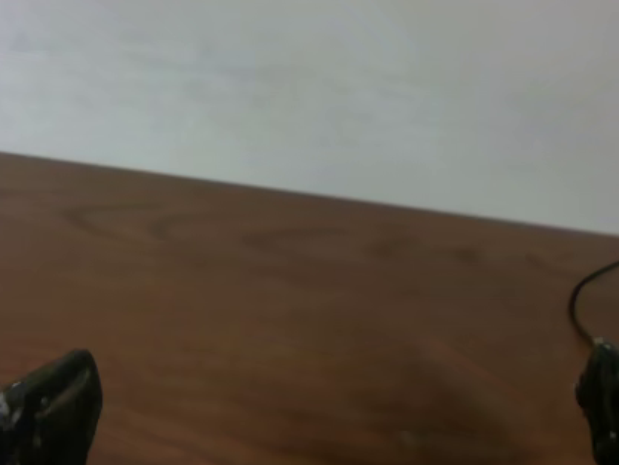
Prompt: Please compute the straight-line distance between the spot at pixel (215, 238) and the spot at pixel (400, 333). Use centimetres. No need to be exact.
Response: 21

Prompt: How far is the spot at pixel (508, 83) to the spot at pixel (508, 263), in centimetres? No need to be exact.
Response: 19

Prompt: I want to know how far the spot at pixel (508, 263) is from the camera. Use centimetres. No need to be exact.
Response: 51

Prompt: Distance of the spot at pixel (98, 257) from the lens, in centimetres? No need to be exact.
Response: 48

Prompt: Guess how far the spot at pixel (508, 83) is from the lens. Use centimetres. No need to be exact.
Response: 49

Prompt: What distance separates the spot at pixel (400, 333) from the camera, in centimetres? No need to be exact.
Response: 42

